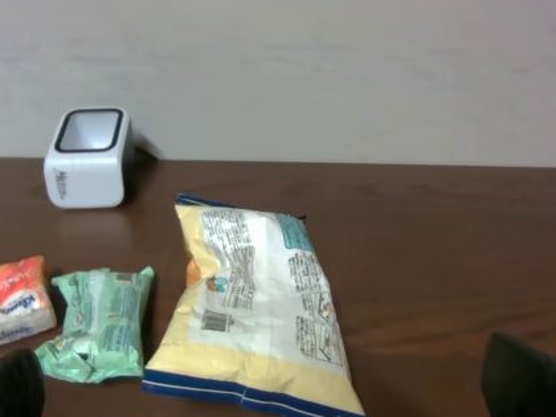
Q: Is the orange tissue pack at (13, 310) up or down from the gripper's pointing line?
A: down
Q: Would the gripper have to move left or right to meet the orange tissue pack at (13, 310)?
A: left
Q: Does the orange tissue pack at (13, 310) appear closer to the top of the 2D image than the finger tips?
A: yes
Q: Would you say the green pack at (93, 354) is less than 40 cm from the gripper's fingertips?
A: yes
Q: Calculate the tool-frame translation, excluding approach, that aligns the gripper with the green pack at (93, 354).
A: left 10.4 cm and down 11.9 cm
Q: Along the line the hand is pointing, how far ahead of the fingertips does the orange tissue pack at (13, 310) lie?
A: 18.8 cm
